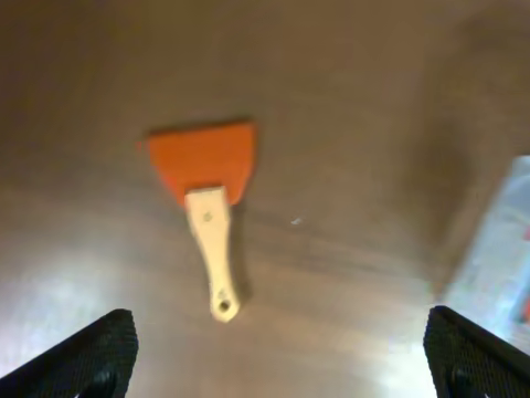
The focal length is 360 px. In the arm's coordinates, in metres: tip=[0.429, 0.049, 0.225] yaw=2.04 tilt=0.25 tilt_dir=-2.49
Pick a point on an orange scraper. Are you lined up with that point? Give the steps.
Orange scraper: at (200, 156)
Where the gripper would land: (294, 183)
Gap right in the image: about -0.083 m
Gap up in the image: about 0.024 m
Image right, in the arm's axes = (cos(yaw), sin(yaw)) = (cos(2.04), sin(2.04)) = (-0.452, 0.892)
Image up, in the arm's axes = (-sin(yaw), cos(yaw)) = (-0.892, -0.452)
Move = gap right * image right + gap up * image up = -0.083 * (-0.452, 0.892) + 0.024 * (-0.892, -0.452) = (0.016, -0.085) m
Goal = tip + move = (0.429, 0.049) + (0.016, -0.085) = (0.445, -0.036) m
Length of the move = sqrt(0.016^2 + (-0.085)^2) = 0.086 m
Lined up (within 0.02 m)? 0.086 >= 0.02, so no
